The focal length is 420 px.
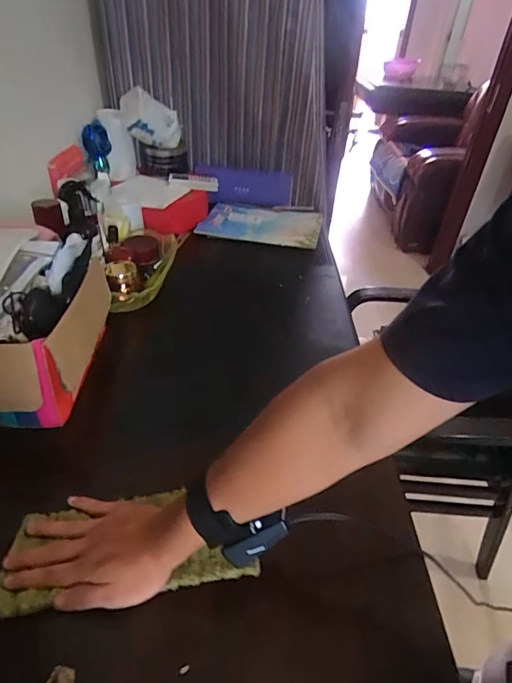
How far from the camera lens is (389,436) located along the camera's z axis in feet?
0.969

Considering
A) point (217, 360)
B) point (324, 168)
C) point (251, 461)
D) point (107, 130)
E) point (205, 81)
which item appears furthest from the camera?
point (324, 168)

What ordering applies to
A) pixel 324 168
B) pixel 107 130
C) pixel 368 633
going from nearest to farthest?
pixel 368 633, pixel 107 130, pixel 324 168

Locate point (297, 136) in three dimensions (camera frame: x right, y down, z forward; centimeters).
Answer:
(11.3, -54.7, 113.2)

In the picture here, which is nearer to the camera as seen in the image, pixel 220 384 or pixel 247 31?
pixel 220 384

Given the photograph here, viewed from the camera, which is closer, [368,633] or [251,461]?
[251,461]

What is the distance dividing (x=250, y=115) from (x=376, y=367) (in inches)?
42.84

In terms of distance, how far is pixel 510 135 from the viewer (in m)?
1.986

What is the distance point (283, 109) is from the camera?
1096 mm

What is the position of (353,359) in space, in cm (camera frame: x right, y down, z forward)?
(7.0, 1.3, 30.1)

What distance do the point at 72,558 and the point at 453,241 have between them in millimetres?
2346

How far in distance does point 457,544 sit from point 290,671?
3.084 feet

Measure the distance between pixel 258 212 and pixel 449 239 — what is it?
5.052 ft

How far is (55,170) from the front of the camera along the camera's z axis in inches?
32.26

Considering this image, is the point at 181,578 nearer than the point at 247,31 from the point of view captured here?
Yes

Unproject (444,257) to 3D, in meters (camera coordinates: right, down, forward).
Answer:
(1.017, -0.452, 2.265)

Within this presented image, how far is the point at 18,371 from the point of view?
1.600ft

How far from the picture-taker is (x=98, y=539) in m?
0.419

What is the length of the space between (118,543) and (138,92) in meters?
0.947

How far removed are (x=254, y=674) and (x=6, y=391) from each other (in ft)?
1.360

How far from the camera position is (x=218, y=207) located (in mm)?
1108

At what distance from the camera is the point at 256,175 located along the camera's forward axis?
1192 millimetres

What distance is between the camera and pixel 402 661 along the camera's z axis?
1.439 feet
